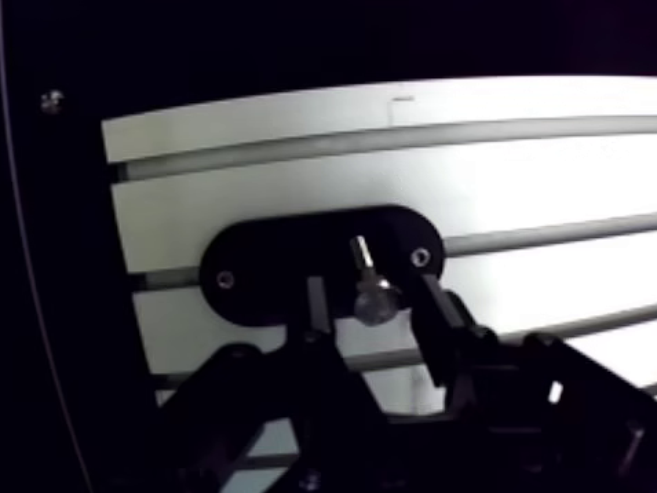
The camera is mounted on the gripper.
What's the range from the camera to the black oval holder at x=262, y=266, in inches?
Looking through the camera, the black oval holder at x=262, y=266 is about 8.5 inches away.

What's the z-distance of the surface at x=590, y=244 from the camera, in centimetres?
Measured from the camera, the surface at x=590, y=244 is 23.8 centimetres away.

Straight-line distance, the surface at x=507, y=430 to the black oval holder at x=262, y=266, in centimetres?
Between the surface at x=507, y=430 and the black oval holder at x=262, y=266, the distance is 14.1 centimetres.

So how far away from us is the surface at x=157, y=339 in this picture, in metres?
In camera coordinates, the surface at x=157, y=339 has a depth of 0.231 metres.

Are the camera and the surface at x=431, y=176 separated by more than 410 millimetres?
no

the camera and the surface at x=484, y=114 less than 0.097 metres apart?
no

